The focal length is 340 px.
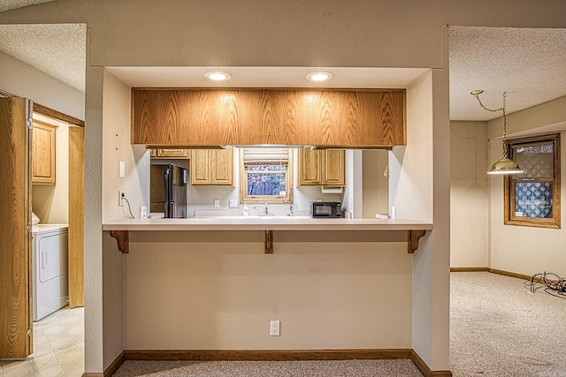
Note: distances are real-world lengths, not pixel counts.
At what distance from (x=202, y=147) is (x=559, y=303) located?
4.35 metres

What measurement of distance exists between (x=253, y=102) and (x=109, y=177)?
1165 mm

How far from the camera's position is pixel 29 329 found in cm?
263

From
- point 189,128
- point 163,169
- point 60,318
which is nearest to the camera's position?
point 189,128

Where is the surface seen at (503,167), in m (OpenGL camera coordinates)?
(2.58, 0.25, -3.95)

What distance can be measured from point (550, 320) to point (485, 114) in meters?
2.83

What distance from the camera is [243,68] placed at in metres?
2.25

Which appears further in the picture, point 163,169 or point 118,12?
point 163,169

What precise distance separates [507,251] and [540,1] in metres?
4.01

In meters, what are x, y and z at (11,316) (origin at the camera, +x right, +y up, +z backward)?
(-2.09, -0.99, -2.60)

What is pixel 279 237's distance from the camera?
256 cm

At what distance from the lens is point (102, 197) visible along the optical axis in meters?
2.23

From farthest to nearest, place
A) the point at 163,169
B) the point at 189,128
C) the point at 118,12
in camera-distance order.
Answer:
the point at 163,169 > the point at 189,128 > the point at 118,12

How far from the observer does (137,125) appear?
262cm

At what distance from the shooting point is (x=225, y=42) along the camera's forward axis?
2.22 metres

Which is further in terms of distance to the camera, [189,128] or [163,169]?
[163,169]

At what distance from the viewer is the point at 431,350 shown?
7.42 ft

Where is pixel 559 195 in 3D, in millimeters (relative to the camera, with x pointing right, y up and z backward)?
(3712, -95, -4535)

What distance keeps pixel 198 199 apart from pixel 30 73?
9.15ft

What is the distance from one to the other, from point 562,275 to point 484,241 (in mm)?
1078

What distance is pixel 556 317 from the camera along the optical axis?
11.4 ft

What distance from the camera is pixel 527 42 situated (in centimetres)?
244

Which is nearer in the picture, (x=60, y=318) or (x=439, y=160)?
(x=439, y=160)
